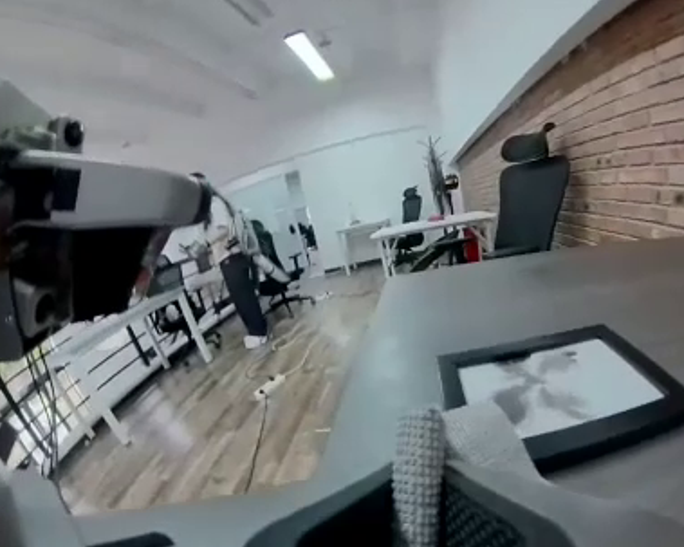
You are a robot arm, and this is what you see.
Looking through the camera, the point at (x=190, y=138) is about 528.7 cm away.
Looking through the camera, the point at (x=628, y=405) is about 8.7 cm away.
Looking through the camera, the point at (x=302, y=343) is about 243.0 cm away.
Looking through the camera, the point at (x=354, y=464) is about 13.8 cm away.
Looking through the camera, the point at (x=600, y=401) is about 10.0 cm away.
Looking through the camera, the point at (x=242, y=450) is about 127.4 cm away.
